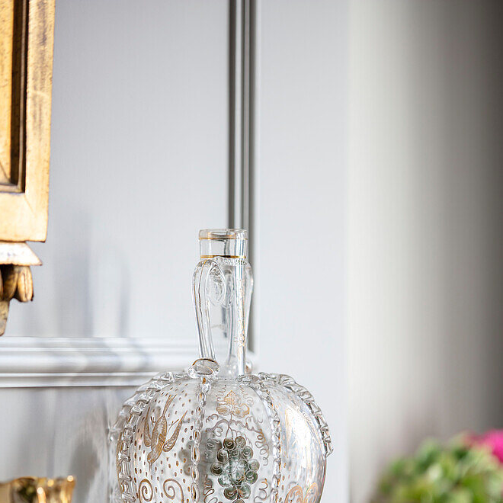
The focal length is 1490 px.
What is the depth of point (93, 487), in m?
1.09
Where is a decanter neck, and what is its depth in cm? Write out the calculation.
Pixel: (222, 299)
Opposite edges: (221, 229), (225, 376)
Span in the image = √((225 − 221)² + (376 − 229)²) = 147 px
Real span ≈ 10.4 cm
Depth = focal length × real span / span in the image = 1490 × 10.4 / 147 = 105.4 cm
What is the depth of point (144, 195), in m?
1.12
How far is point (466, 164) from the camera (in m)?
1.82
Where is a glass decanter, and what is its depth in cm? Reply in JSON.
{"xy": [221, 438], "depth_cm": 101.1}
